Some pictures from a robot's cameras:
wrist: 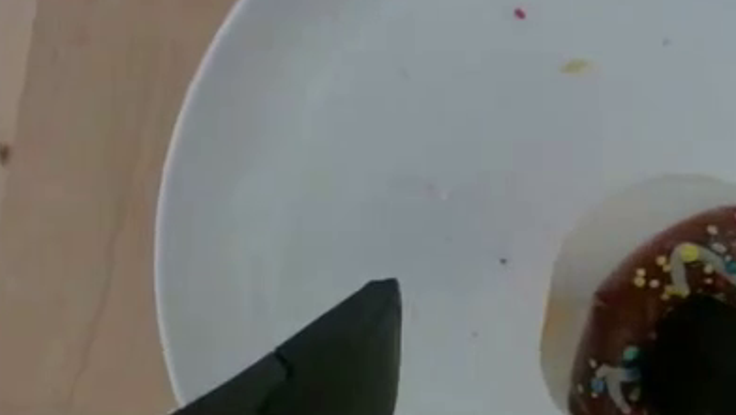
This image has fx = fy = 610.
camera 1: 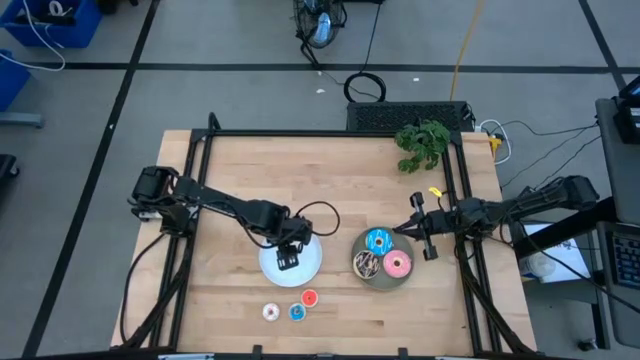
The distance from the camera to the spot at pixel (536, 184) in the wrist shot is 13.9 centimetres.
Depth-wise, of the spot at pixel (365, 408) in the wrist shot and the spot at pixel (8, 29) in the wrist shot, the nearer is the spot at pixel (365, 408) in the wrist shot.
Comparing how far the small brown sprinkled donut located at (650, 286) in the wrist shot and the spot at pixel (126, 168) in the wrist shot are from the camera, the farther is the spot at pixel (126, 168) in the wrist shot.
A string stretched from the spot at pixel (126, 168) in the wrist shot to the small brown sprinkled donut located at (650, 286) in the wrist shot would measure 11.9 centimetres.
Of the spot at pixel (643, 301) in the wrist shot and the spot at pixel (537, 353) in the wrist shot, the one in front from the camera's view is the spot at pixel (643, 301) in the wrist shot.
